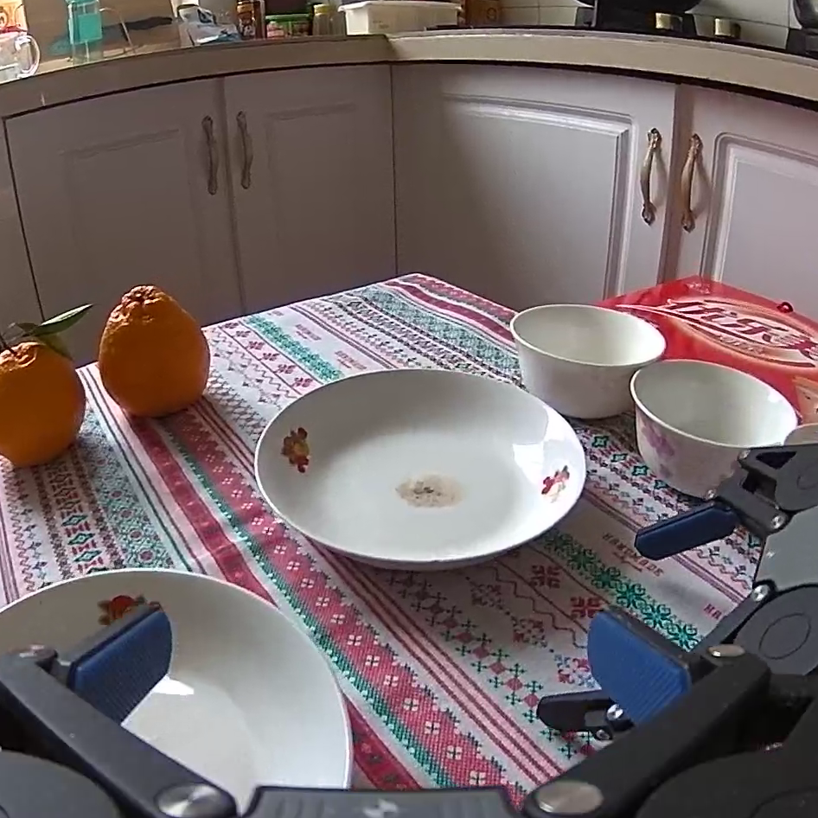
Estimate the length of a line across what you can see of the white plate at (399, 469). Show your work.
Actual span ≈ 17.8 cm
Opposite edges: (256, 469), (584, 469)
Span in the image = 584 - 256 = 328 px
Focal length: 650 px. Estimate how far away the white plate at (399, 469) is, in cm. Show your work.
Depth = focal length × actual span / span in the image = 650 × 17.8 / 328 = 35.3 cm
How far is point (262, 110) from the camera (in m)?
1.028
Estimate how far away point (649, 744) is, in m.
0.069
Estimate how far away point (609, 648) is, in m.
0.123
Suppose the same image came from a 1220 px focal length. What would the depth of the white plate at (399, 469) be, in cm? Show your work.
Depth = focal length × actual span / span in the image = 1220 × 17.8 / 328 = 66.2 cm
